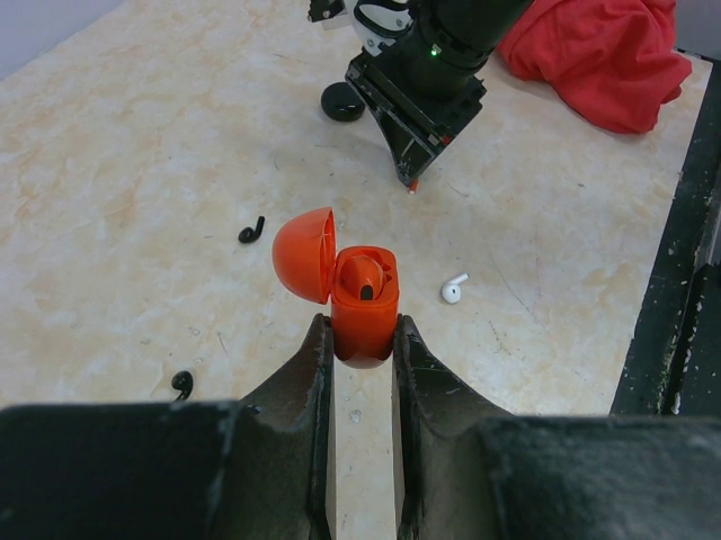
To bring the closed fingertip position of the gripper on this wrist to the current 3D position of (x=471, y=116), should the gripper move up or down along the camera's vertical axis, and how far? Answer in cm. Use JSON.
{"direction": "up", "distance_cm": 14.4}

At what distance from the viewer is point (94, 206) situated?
1.353 feet

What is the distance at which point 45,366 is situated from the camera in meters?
0.34

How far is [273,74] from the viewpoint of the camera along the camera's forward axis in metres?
0.51

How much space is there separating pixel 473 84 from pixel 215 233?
0.26 meters

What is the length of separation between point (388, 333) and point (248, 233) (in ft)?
0.95

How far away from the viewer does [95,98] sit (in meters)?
0.48

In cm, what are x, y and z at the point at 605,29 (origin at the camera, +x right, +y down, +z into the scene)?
(24.4, -24.6, 44.4)

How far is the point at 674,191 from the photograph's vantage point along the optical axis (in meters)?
0.44

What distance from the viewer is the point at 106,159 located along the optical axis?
1.449ft

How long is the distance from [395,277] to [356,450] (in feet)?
0.72

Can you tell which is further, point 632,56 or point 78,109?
point 78,109

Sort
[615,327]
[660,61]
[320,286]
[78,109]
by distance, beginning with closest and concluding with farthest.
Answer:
[320,286] < [615,327] < [660,61] < [78,109]

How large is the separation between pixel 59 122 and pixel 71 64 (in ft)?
0.32

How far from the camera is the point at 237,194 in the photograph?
42.3cm

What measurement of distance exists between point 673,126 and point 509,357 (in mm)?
349

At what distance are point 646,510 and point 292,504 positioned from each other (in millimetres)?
48

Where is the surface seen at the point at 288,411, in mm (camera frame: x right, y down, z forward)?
(-13, 24, 75)

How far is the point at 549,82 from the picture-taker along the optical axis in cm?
50.9

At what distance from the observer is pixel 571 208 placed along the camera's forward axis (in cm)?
42.4

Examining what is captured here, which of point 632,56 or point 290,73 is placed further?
point 290,73

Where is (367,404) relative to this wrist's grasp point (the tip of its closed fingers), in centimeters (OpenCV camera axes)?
(0.0, 8.1, 17.9)

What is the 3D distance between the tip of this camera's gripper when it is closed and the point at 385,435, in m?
0.20

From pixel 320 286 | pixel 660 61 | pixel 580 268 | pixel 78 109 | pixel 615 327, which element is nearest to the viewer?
pixel 320 286

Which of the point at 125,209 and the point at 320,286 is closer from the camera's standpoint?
the point at 320,286

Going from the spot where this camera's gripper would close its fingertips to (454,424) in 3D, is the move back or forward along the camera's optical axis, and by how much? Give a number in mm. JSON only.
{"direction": "back", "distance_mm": 81}

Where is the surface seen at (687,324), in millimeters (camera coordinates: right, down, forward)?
(274, 46, 371)
